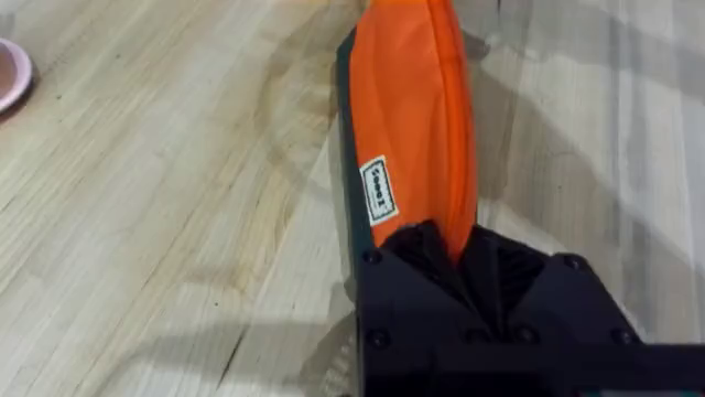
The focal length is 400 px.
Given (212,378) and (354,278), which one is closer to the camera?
(212,378)

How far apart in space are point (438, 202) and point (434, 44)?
71 millimetres

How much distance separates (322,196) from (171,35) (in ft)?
0.628

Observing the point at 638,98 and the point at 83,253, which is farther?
the point at 638,98

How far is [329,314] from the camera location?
245mm

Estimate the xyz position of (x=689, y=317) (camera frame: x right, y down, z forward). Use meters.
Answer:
(0.229, 0.077, 0.270)

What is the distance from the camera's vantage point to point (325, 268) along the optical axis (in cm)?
25.8

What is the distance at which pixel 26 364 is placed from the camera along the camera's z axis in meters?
0.216

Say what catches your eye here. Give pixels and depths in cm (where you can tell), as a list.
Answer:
- bag [413, 110]: 18.8 cm
- pink dish [6, 72]

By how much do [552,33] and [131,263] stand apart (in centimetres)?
40.8

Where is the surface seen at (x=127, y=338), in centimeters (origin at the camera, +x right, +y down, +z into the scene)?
(-12.6, 7.7, 22.7)

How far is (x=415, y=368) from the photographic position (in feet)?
0.367

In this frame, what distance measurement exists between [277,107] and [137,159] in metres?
0.106

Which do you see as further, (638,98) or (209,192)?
(638,98)

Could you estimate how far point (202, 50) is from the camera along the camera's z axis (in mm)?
327

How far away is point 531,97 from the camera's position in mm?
344

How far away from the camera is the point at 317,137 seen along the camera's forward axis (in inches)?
11.88

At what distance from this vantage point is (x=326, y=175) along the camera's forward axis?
28.8cm
